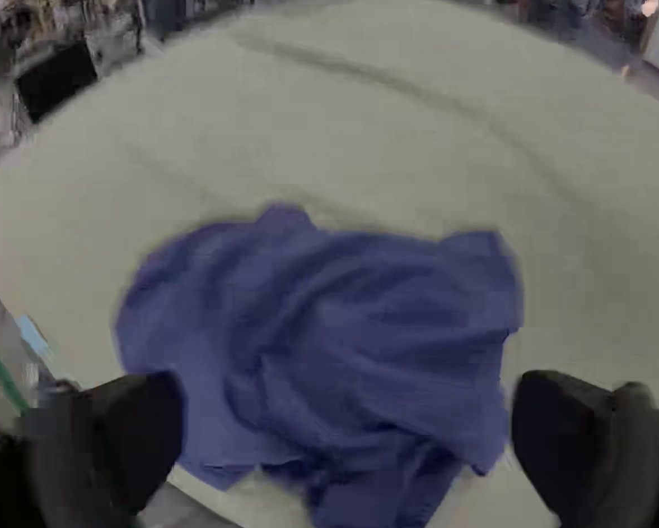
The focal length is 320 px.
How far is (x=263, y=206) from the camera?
0.283 m

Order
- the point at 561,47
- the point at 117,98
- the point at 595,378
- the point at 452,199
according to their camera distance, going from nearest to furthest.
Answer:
the point at 595,378, the point at 452,199, the point at 117,98, the point at 561,47

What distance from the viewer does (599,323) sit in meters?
0.229

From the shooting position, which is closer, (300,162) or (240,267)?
(240,267)

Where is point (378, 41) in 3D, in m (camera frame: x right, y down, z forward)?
(0.094, -0.435, 0.518)

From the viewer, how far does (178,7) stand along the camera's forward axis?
1.458 m

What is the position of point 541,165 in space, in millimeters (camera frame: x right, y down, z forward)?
(278, -122, 341)

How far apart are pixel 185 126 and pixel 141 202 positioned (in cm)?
12.6

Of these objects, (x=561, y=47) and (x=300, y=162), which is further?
(x=561, y=47)

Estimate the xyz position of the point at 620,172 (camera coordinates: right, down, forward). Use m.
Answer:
(0.471, -0.130, 0.357)

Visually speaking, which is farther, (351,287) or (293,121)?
(293,121)

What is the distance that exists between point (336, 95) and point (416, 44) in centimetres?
31.3

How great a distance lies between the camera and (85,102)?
382mm

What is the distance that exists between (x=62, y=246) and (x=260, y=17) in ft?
2.163

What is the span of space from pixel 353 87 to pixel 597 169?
15.55 inches

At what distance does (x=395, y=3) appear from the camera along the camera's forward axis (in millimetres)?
740

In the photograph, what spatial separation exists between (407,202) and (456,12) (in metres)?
0.959

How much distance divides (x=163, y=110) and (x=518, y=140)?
0.492 m

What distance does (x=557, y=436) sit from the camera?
0.255 feet

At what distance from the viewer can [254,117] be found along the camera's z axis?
1.167 feet

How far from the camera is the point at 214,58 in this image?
0.452 m

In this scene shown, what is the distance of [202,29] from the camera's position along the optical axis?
0.546m

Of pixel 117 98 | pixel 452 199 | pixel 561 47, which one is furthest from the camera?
pixel 561 47
